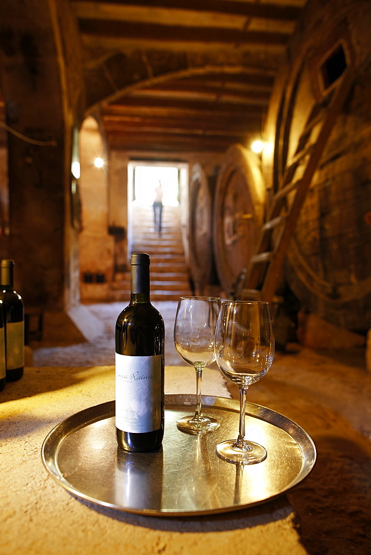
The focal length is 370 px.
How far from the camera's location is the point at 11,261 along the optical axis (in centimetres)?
106

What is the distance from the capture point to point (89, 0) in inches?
132

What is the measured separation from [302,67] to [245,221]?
61.5 inches

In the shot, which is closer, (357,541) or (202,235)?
(357,541)

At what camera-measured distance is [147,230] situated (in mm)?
10719

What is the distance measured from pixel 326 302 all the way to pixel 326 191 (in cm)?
77

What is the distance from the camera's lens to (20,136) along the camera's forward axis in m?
3.47

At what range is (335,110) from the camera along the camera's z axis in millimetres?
2355

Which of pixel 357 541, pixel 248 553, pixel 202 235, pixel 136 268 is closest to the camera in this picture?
pixel 248 553

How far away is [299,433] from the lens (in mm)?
705

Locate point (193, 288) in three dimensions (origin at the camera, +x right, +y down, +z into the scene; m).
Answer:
(0.16, 0.22, 7.66)

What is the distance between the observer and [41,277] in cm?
362

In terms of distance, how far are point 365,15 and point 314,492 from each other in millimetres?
2545

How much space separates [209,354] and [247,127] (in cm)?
678

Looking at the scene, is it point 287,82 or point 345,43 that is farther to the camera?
point 287,82

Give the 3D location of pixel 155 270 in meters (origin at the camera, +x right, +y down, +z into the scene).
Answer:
(-0.66, -0.17, 8.30)

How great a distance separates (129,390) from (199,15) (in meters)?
4.11

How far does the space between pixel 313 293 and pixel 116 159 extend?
22.1 ft

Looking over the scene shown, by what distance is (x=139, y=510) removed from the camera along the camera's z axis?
0.45 metres

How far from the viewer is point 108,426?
73 cm

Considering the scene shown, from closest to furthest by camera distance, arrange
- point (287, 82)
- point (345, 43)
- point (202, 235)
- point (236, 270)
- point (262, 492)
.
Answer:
point (262, 492), point (345, 43), point (287, 82), point (236, 270), point (202, 235)

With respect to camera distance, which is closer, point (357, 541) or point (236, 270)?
point (357, 541)

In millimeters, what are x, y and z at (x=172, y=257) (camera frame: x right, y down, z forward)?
(-308, -466, 8852)
